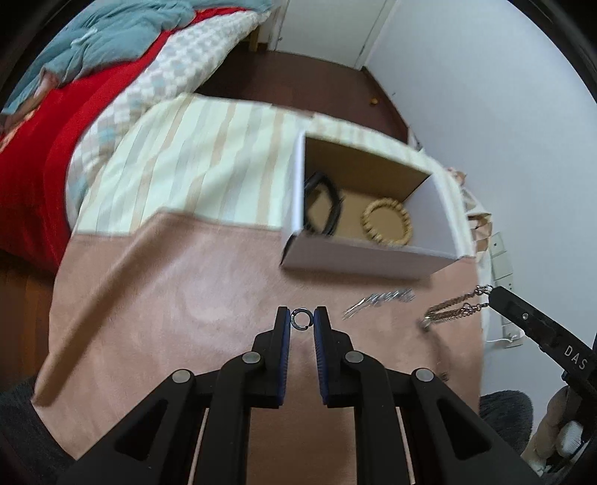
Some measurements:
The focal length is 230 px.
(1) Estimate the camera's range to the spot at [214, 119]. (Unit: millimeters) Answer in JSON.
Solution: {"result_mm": 278}
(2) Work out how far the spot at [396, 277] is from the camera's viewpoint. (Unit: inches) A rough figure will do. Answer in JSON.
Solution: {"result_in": 10}
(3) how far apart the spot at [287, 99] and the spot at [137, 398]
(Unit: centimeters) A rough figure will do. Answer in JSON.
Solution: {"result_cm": 141}
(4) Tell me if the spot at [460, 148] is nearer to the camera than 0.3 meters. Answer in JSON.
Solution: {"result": false}
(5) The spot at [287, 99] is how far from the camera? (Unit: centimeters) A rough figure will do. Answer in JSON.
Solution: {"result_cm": 111}
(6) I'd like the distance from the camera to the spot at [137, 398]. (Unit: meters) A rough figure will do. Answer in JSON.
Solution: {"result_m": 0.13}
